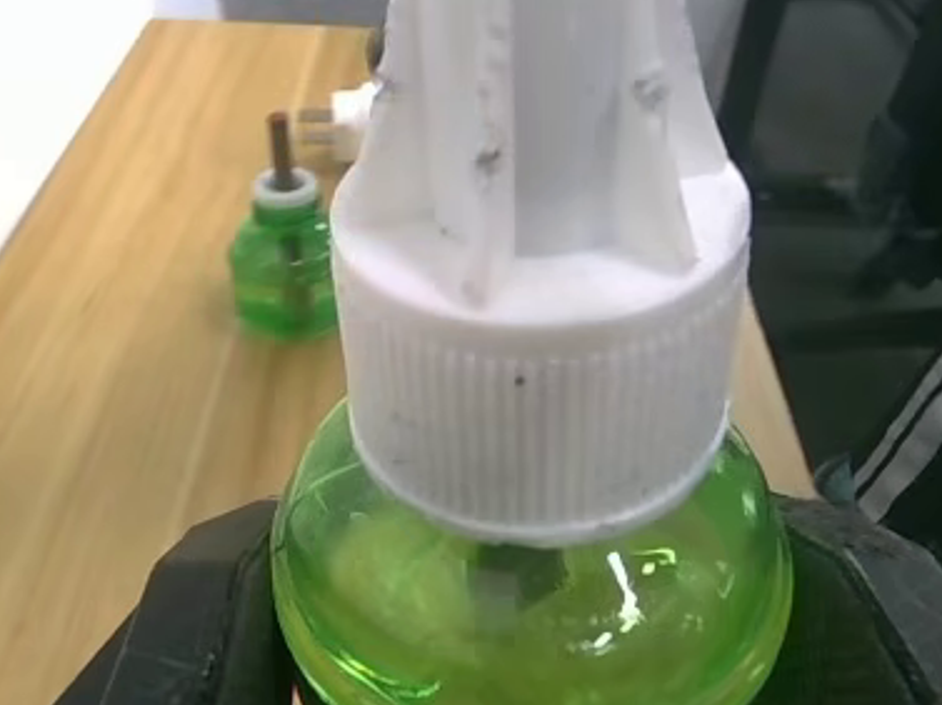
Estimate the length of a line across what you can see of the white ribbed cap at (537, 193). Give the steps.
Real size: about 2.6 cm
Endpoints: (338, 193), (745, 193)
Apparent size = 745 - 338 = 407 px
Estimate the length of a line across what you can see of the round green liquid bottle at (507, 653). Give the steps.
Real size: about 3.7 cm
Endpoints: (288, 638), (767, 672)
Apparent size = sqrt((767 - 288)^2 + (672 - 638)^2) = 480 px
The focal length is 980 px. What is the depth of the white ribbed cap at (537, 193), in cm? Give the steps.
Distance from the camera = focal length * real size / apparent size = 980 * 2.6 / 407 = 6.3 cm
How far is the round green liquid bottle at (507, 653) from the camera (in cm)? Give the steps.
Distance from the camera = focal length * real size / apparent size = 980 * 3.7 / 480 = 7.6 cm
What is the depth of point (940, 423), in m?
0.896
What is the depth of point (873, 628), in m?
0.068
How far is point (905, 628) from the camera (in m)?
0.067
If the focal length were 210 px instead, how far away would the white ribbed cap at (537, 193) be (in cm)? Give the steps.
Distance from the camera = focal length * real size / apparent size = 210 * 2.6 / 407 = 1.3 cm
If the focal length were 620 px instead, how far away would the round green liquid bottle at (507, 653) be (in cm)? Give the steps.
Distance from the camera = focal length * real size / apparent size = 620 * 3.7 / 480 = 4.8 cm
